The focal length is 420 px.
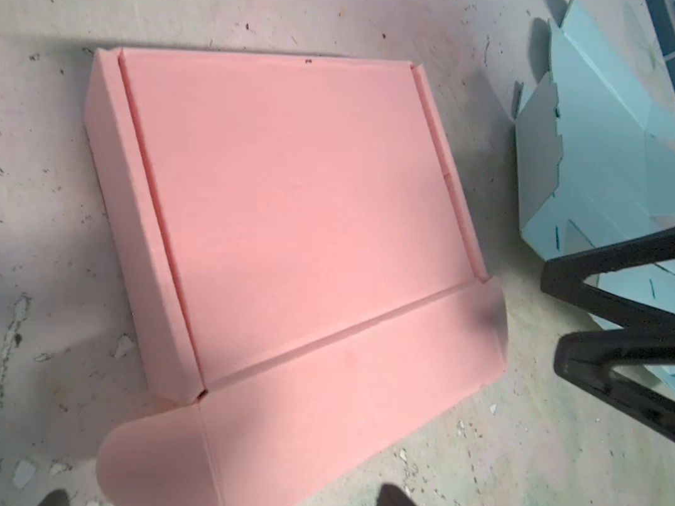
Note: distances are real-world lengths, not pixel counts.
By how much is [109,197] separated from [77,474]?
9.0 centimetres

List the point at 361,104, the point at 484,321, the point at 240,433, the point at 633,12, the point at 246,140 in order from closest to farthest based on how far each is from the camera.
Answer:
the point at 240,433 < the point at 246,140 < the point at 361,104 < the point at 484,321 < the point at 633,12

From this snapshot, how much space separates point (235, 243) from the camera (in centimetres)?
13.4

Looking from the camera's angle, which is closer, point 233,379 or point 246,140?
point 233,379

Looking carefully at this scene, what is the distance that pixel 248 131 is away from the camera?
0.487 feet

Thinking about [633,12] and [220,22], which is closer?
[220,22]

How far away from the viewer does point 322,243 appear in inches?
6.33

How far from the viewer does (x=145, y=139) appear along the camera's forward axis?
0.120m

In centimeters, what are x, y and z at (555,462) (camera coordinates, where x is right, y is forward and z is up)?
(12.9, 30.9, -12.2)

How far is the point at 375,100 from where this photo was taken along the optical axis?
7.87 inches

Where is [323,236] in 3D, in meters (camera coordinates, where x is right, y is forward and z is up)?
(-0.007, 0.162, 0.005)

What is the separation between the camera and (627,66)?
523 millimetres

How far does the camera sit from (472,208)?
0.307 meters

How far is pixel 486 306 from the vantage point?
220mm

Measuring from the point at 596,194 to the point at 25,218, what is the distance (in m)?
0.435

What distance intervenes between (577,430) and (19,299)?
13.66 inches

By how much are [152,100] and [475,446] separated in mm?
237
